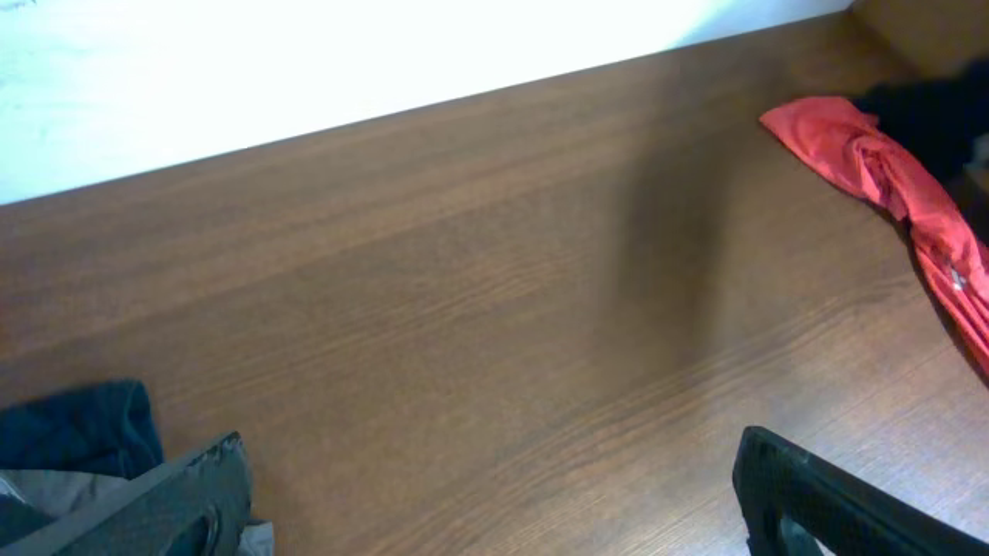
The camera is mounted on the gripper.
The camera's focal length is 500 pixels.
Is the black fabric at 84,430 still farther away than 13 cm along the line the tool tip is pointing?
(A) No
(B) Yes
B

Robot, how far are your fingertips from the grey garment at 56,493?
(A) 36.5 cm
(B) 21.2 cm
A

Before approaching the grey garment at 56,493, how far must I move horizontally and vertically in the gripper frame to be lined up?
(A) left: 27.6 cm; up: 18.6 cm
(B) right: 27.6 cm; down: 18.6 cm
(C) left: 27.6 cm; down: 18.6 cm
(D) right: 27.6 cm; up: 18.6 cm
C

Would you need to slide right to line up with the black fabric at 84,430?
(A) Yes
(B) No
B

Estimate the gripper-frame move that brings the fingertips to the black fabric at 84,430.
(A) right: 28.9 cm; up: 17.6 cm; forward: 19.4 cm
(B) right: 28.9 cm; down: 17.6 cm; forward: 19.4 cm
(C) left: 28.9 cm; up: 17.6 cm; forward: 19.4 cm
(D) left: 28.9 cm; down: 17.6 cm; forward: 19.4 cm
D

